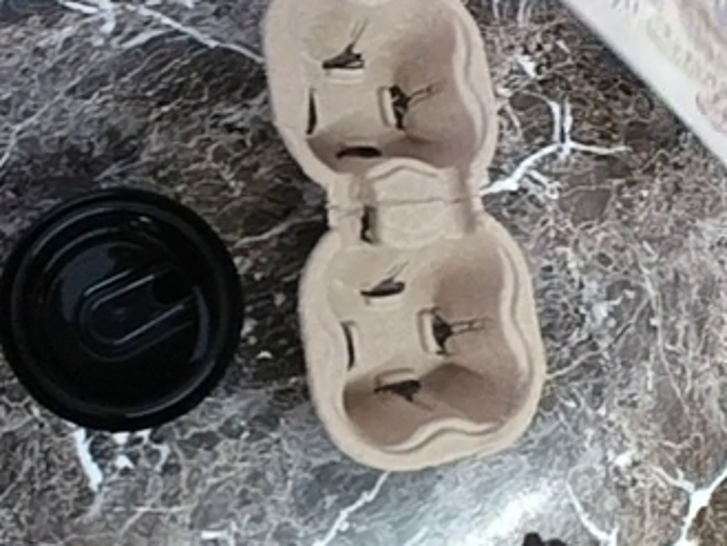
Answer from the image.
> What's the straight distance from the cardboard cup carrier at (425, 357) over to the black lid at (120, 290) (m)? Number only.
0.145
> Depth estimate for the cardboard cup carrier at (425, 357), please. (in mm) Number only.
337
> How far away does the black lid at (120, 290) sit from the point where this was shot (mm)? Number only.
281
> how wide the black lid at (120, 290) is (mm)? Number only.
89
